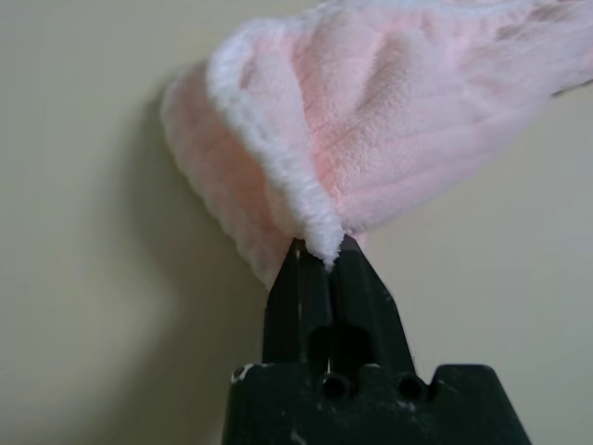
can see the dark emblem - Nope
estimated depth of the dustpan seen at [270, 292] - Dustpan not found
white stitched edging (x, y) - [278, 162]
